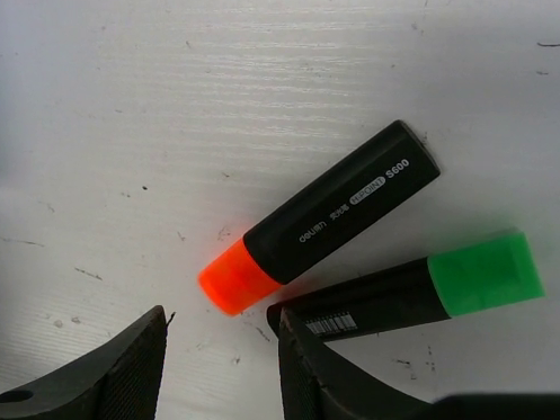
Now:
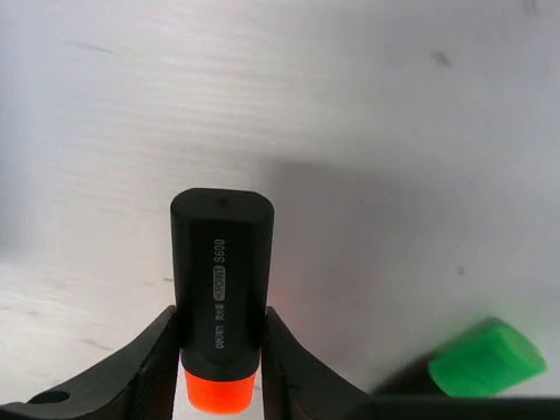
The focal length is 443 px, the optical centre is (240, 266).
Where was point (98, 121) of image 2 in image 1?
[72, 19]
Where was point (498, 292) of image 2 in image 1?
[472, 166]
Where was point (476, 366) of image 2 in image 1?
[456, 254]
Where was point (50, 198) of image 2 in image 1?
[39, 110]
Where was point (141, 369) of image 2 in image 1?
on the gripper
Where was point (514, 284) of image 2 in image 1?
[487, 153]
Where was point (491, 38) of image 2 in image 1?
out of view
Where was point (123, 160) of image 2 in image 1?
[96, 58]
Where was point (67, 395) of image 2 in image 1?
on the gripper
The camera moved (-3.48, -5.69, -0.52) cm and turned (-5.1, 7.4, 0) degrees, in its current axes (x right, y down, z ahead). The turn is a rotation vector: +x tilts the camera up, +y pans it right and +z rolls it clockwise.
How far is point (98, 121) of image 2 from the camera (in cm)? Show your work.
Same point in image 1: (72, 19)
Lens distortion: small
Corrected for the turn = (72, 19) rotated by (5.1, -7.4, 0) degrees = (-10, -54)
Disparity in y = -54 − 121 = -175 px
Pixels from centre = -54 − 266 = -320 px
Depth = (focal length × move down − pixels from centre × move ahead) ÷ disparity = (443 × (-5.69) − (-320) × (-0.52)) ÷ (-175) = (-2520.67 − 166.4) ÷ (-175) = -2687.07 ÷ (-175) = 15.4 cm
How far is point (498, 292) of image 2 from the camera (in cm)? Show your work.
Same point in image 1: (472, 166)
Lens distortion: small
Corrected for the turn = (472, 166) rotated by (5.1, -7.4, 0) degrees = (408, 131)
Disparity in y = 131 − 292 = -161 px
Pixels from centre = 131 − 266 = -135 px
Depth = (focal length × move down − pixels from centre × move ahead) ÷ disparity = (443 × (-5.69) − (-135) × (-0.52)) ÷ (-161) = (-2520.67 − 70.2) ÷ (-161) = -2590.87 ÷ (-161) = 16.1 cm
